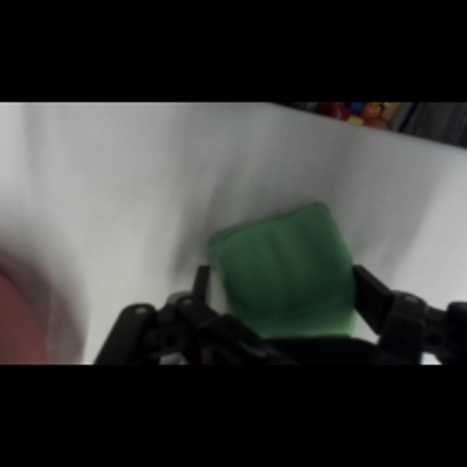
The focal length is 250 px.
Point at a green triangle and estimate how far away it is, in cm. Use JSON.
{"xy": [284, 274], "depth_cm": 14.1}
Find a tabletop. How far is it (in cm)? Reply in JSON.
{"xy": [126, 188], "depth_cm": 15.9}
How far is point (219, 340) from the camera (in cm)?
8.1
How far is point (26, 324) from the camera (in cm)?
15.1
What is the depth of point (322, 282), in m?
0.139
